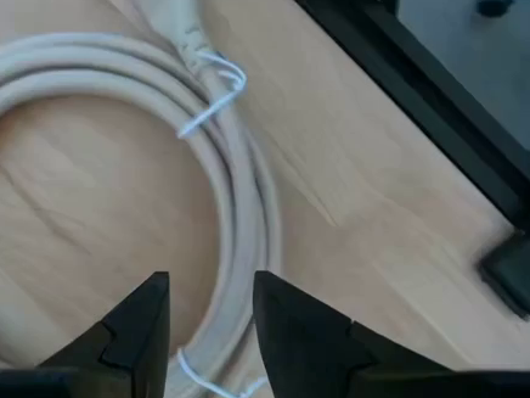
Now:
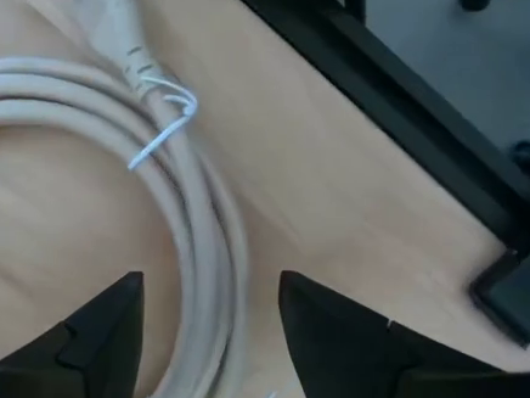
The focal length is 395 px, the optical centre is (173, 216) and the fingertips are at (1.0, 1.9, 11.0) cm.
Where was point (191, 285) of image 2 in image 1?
[229, 253]
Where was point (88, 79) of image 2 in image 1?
[145, 54]
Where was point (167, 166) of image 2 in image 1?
[214, 136]
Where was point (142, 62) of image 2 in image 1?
[199, 41]
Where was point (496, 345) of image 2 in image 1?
[501, 316]
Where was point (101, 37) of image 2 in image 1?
[160, 17]
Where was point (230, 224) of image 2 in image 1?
[269, 200]
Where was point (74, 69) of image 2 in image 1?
[133, 45]
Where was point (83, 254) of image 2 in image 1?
[133, 217]
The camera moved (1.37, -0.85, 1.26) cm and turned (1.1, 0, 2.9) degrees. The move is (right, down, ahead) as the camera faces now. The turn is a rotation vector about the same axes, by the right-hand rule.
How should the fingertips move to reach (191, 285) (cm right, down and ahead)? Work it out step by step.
Same point in image 1: (229, 253)
Lens distortion: small
Corrected for the turn = (229, 253) rotated by (-1.1, 0, -2.9) degrees = (231, 258)
Parallax in x = 231 - 191 = 40 px
Pixels from centre = 231 - 173 = 58 px
Depth = (focal length * move right - pixels from centre * move ahead) / parallax = (395 * 1.37 - 58 * 1.26) / 40 = (541.15 - 73.08) / 40 = 468.07 / 40 = 11.7 cm
Right of the camera = (x - centre x) * depth / focal length = (191 - 173) * 11.7 / 395 = 0.5 cm
Down from the camera = (y - centre y) * depth / focal length = (285 - 216) * 11.7 / 395 = 2.0 cm
Offset = (right, down, depth) - fingertips = (0.5, 2.0, 11.7) - (1.0, 1.9, 11.0) = (-0.5, 0.1, 0.7) cm
Between the fingers? maybe
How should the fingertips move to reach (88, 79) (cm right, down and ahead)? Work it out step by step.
Same point in image 1: (145, 54)
Lens distortion: small
Corrected for the turn = (145, 54) rotated by (-1.1, 0, -2.9) degrees = (137, 64)
Parallax in x = 137 - 88 = 49 px
Pixels from centre = 137 - 173 = -36 px
Depth = (focal length * move right - pixels from centre * move ahead) / parallax = (395 * 1.37 - (-36) * 1.26) / 49 = (541.15 - (-45.36)) / 49 = 586.51 / 49 = 12.0 cm
Right of the camera = (x - centre x) * depth / focal length = (88 - 173) * 12.0 / 395 = -2.6 cm
Down from the camera = (y - centre y) * depth / focal length = (79 - 216) * 12.0 / 395 = -4.2 cm
Offset = (right, down, depth) - fingertips = (-2.6, -4.2, 12.0) - (1.0, 1.9, 11.0) = (-3.6, -6.1, 1.0) cm
Between the fingers? no
